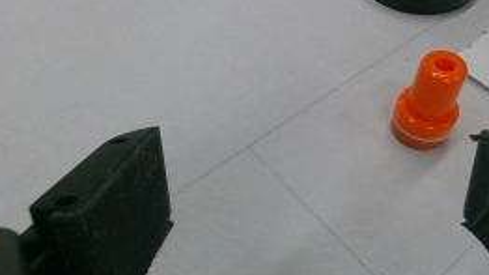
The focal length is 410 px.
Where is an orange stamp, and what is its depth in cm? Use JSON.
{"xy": [430, 100], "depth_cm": 15.5}
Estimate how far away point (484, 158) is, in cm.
9.7
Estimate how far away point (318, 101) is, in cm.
18.5
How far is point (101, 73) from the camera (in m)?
0.194
